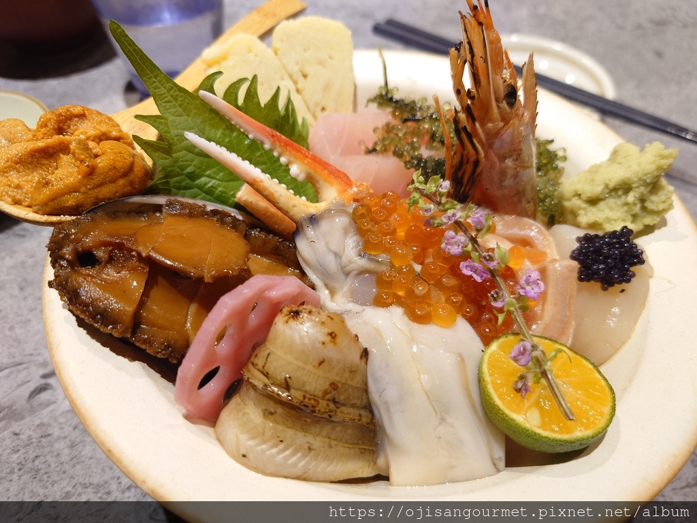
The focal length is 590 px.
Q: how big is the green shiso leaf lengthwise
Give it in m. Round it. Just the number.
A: 0.08
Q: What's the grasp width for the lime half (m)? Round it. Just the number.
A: 0.03
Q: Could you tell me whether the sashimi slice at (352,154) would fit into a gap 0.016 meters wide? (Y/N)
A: N.
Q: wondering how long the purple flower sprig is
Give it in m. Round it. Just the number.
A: 0.07
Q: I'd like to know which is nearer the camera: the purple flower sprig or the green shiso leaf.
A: purple flower sprig
